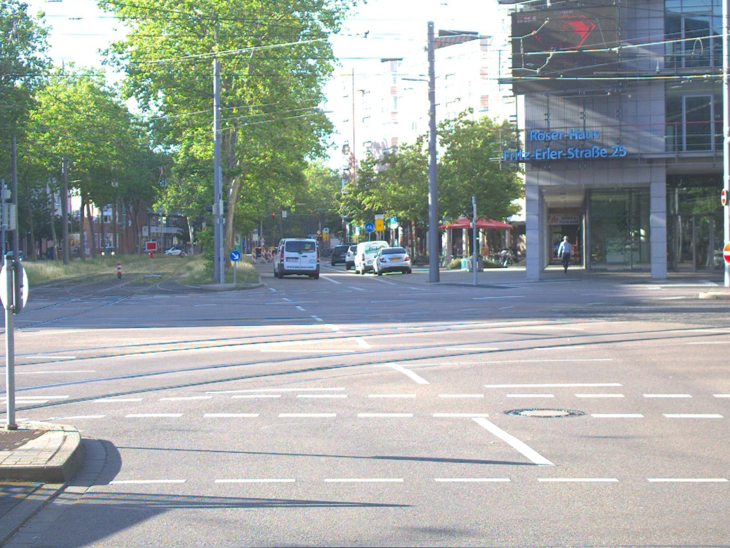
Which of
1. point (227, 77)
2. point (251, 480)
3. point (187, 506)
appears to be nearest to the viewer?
point (187, 506)

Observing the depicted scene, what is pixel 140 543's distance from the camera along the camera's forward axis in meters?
8.20

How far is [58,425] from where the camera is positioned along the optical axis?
13.7m

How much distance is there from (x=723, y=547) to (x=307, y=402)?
26.0 feet

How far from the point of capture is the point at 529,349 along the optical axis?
23463mm

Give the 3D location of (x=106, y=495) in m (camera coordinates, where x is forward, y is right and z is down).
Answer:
(9.85, -1.63, 1.39)

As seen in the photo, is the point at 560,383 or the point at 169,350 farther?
the point at 169,350

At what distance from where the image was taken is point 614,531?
28.1 feet

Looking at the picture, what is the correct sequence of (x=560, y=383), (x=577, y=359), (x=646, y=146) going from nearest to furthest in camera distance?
(x=560, y=383)
(x=577, y=359)
(x=646, y=146)

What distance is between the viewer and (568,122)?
211 ft

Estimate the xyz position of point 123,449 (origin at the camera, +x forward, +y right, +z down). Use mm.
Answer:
(11943, -1841, 1329)

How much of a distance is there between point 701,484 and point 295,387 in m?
7.78

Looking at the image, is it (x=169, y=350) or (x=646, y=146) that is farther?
(x=646, y=146)

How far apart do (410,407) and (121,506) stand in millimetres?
6027

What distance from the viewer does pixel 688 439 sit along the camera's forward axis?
1260 centimetres

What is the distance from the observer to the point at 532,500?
957 cm

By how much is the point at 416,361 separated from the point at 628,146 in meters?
41.9

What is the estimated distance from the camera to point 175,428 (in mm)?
13351

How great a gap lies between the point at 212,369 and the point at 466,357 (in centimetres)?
373

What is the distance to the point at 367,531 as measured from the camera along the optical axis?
8.53 meters

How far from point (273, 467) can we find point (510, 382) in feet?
22.8

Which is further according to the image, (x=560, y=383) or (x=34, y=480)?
(x=560, y=383)

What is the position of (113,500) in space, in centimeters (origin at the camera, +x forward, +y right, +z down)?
(947, -152, 136)
